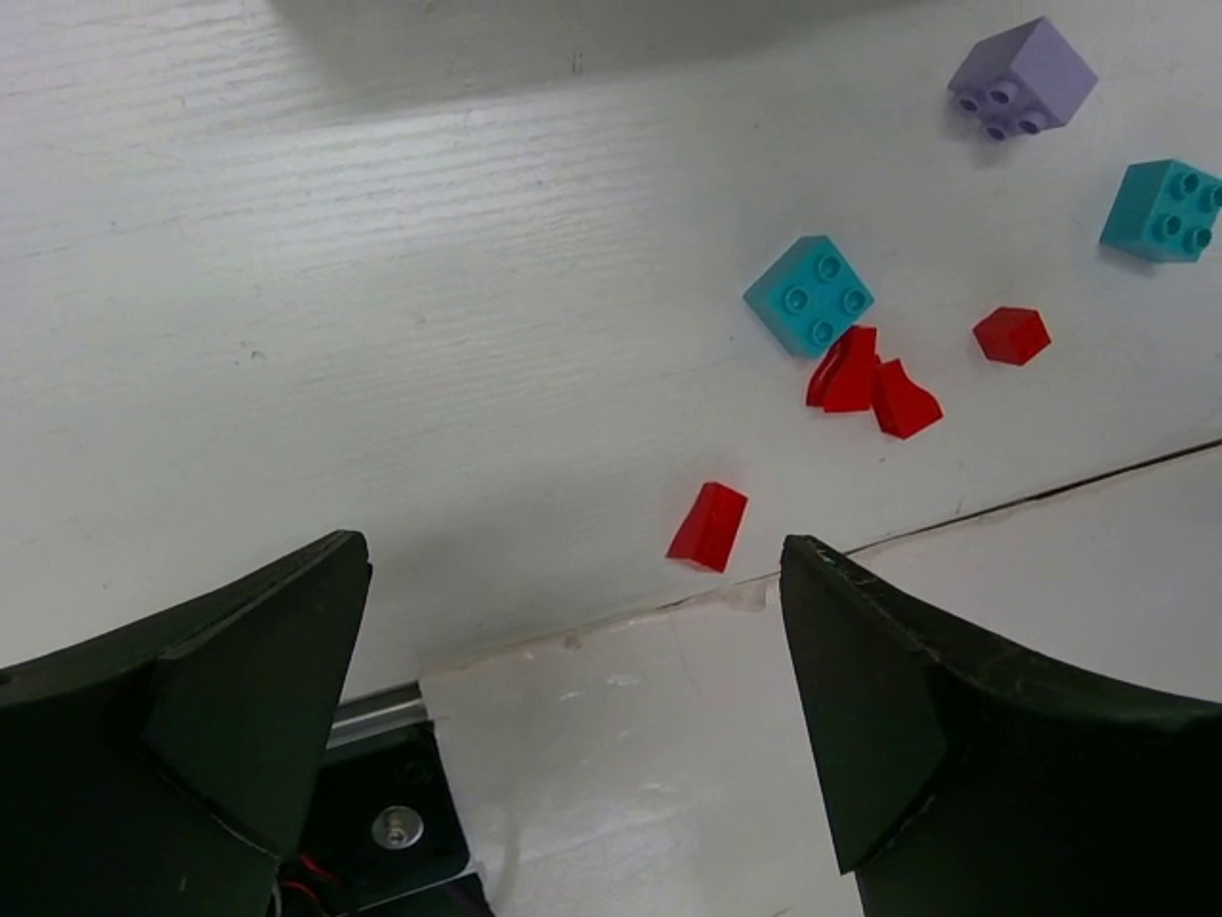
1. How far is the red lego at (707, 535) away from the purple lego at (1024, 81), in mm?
190mm
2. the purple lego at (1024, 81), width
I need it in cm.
4.2cm
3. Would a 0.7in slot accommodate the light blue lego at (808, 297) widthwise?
nope
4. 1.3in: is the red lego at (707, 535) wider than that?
nope
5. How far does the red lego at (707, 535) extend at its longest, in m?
0.032m
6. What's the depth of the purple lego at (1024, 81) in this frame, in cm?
24.9cm
